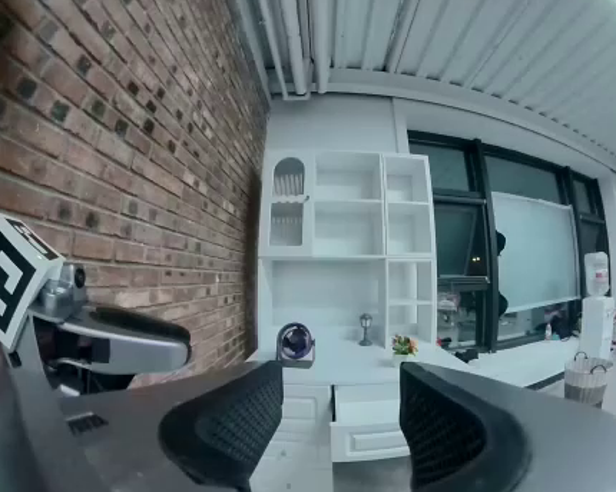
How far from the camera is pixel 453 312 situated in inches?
67.94

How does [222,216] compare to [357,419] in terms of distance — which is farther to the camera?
[222,216]

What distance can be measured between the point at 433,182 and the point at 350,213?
113.1cm

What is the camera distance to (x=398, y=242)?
1.373 meters

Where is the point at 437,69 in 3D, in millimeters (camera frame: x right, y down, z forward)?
(1069, -1593, 1413)

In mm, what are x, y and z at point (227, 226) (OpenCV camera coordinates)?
(-416, -101, 1105)

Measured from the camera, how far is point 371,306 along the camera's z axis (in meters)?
1.370

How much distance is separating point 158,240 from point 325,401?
2.676 feet

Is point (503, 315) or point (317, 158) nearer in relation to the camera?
point (317, 158)

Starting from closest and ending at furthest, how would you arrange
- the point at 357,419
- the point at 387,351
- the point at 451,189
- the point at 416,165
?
the point at 357,419
the point at 387,351
the point at 416,165
the point at 451,189

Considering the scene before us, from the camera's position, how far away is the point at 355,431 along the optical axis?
48.8 centimetres

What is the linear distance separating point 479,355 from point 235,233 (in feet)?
7.237

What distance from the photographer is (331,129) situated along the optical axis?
5.404 ft

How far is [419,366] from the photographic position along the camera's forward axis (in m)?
0.079

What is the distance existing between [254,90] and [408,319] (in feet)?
6.247

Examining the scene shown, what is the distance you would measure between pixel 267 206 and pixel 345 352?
90.6 centimetres

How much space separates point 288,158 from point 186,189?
670 mm

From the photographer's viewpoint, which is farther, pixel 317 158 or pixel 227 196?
pixel 317 158

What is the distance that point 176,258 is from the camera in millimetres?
720

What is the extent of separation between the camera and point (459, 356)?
136.7 centimetres

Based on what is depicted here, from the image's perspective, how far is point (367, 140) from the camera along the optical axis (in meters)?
1.609

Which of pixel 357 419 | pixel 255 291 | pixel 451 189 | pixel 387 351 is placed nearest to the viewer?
pixel 357 419

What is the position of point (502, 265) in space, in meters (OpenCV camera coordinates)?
(1.901, 0.169, 1.634)
